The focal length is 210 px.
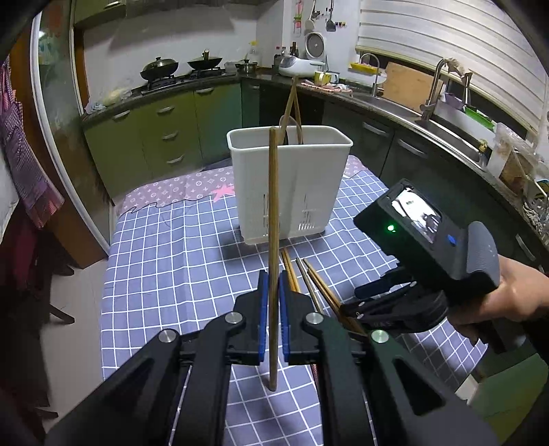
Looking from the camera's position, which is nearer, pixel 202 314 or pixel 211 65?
pixel 202 314

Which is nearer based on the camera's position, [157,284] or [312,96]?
[157,284]

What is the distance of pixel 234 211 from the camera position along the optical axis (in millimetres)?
370

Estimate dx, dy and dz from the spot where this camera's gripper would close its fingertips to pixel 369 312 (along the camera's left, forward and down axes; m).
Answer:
(-0.090, 0.038, 0.045)

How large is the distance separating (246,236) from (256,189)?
0.283ft

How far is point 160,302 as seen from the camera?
0.244 meters

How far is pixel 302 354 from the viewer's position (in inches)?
2.62

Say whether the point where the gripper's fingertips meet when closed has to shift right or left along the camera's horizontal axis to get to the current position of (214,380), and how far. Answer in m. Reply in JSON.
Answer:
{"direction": "left", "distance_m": 0.017}

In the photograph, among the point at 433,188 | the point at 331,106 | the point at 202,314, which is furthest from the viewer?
the point at 331,106

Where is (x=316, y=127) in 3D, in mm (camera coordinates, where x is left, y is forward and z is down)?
(-60, 261, -134)

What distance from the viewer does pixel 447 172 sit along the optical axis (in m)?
0.554

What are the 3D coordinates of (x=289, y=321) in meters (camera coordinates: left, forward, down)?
(-0.007, 0.081, 0.040)

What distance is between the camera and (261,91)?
127.8 centimetres

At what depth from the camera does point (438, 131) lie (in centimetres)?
68.9

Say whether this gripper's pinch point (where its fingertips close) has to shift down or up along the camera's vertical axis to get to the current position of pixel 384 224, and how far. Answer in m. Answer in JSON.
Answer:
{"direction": "up", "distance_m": 0.035}

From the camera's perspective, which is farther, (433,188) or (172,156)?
(172,156)

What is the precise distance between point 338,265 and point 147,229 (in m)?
0.329

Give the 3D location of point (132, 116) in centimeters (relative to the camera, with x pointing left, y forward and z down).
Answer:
(98.8, 110.0, -77.4)

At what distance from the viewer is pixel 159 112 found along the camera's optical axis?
122.1cm

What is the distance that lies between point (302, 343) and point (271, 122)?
1.501 metres

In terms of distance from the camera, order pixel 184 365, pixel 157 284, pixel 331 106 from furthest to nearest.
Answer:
1. pixel 331 106
2. pixel 157 284
3. pixel 184 365

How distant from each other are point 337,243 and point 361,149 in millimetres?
736

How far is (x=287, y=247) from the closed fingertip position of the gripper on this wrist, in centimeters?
19.0

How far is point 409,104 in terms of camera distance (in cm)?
91.2

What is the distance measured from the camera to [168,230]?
0.335 metres

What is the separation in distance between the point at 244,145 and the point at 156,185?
0.942ft

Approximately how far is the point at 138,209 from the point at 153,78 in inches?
59.79
